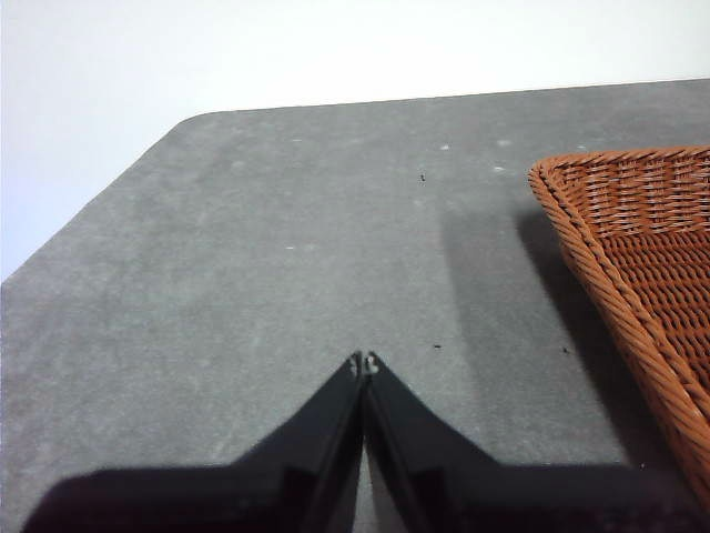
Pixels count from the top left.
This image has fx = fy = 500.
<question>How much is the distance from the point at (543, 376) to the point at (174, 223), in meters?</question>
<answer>Straight line: 0.345 m.</answer>
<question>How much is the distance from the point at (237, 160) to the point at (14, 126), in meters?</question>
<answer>Straight line: 0.422 m.</answer>
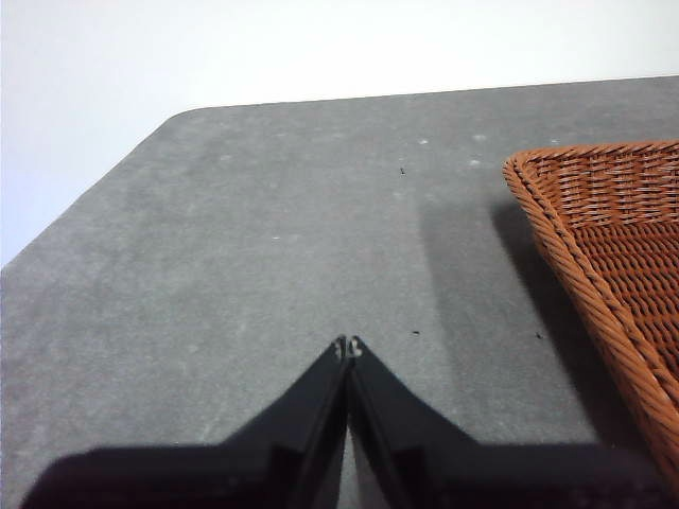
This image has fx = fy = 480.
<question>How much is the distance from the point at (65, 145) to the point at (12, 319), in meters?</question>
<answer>Straight line: 0.528 m.</answer>
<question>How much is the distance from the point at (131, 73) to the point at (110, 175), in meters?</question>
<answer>Straight line: 0.250 m.</answer>
